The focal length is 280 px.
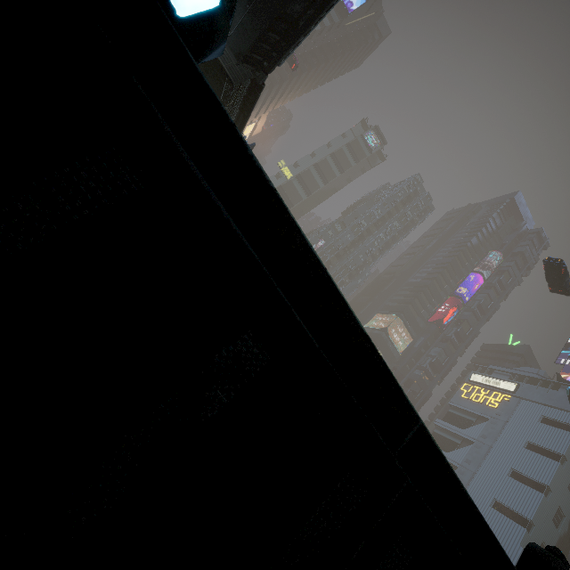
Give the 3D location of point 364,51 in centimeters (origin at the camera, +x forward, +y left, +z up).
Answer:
(7950, -2224, 6521)

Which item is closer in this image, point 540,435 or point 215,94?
point 215,94

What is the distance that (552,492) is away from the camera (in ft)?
144

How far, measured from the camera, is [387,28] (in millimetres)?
77500

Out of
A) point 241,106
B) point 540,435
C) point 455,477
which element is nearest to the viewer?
point 455,477

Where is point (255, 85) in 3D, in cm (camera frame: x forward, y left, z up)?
(1141, 119, 797)

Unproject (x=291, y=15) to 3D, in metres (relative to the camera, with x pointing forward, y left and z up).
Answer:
(9.12, -0.21, 8.63)

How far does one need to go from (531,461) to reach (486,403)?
13.3 meters

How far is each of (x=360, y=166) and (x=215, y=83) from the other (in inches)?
2953

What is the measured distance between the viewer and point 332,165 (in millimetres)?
71938

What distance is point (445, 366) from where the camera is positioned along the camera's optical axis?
73.7m

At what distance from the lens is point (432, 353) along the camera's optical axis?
74.8 meters

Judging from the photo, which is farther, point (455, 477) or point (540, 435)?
point (540, 435)

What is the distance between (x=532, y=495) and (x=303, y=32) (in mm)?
64833

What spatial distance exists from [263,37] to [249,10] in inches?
34.8

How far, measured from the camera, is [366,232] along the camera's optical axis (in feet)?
242

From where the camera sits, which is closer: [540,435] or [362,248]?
[540,435]

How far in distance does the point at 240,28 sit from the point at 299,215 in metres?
61.9

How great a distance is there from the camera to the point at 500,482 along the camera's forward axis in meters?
47.3

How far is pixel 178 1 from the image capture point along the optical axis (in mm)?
1312

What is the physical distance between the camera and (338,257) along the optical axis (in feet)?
229

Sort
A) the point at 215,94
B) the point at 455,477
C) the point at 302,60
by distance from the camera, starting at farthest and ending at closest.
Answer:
the point at 302,60, the point at 455,477, the point at 215,94

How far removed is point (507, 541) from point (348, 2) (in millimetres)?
103806
